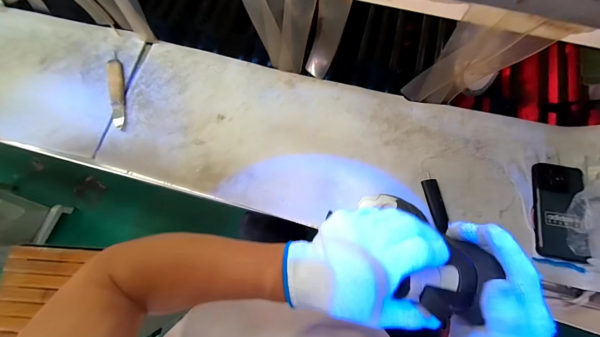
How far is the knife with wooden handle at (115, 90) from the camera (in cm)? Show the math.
Edges: (114, 52), (123, 128)
Physical span ≈ 16.1 cm
Span in pixels = √((123 − 114)² + (128 − 52)²) = 77 px
Focal length ≈ 250 px
Distance from the camera = focal length × physical span ÷ span in pixels = 250 × 16.1 ÷ 77 = 52.3 cm
